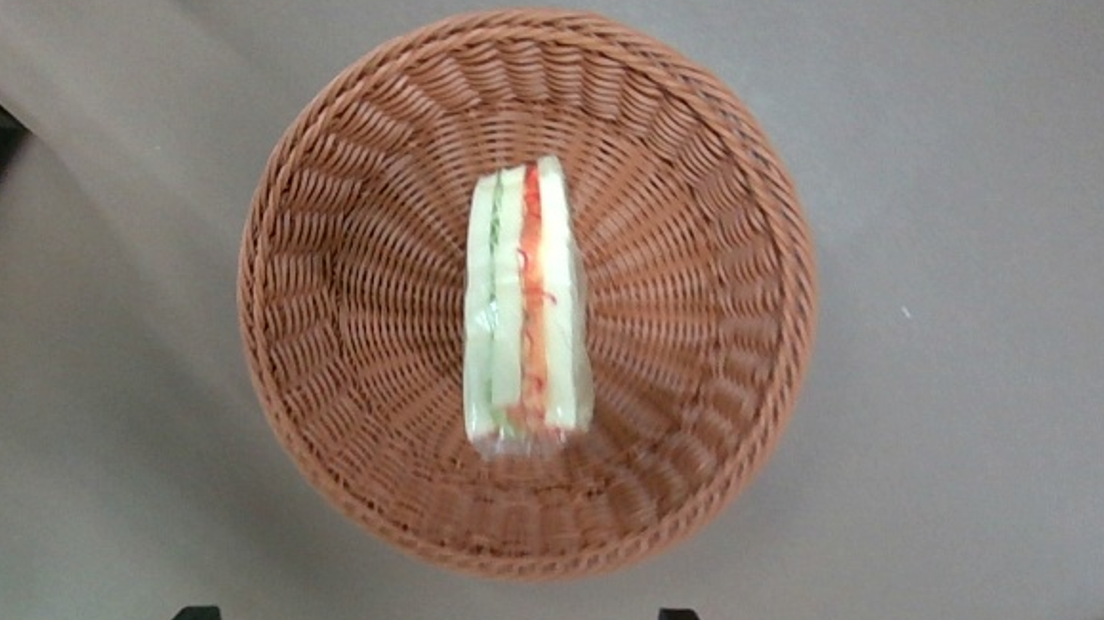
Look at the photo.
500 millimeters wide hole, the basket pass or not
yep
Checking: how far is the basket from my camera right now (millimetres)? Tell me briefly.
It's 419 millimeters away.
